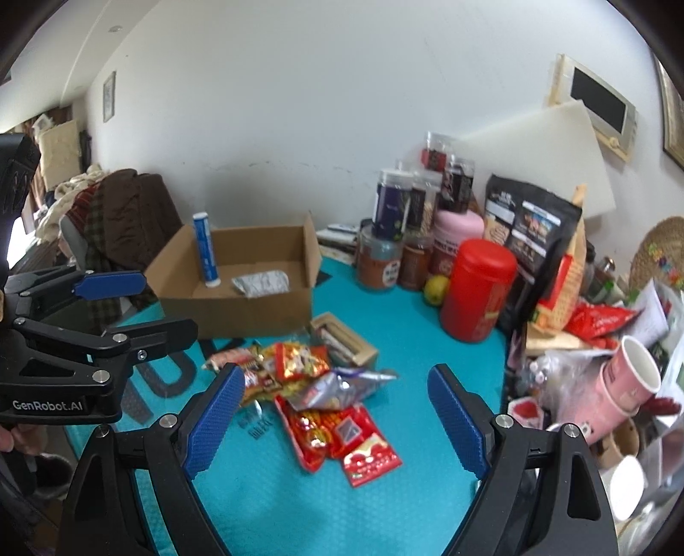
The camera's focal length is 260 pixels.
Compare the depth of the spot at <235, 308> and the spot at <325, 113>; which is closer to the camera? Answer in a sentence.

The spot at <235, 308> is closer.

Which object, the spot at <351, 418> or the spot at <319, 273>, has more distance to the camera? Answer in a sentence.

I think the spot at <319, 273>.

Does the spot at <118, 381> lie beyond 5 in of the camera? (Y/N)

N

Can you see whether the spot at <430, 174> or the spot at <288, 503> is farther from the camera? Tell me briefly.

Looks like the spot at <430, 174>.

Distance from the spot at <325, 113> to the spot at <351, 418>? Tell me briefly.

Just about 26.1 in.

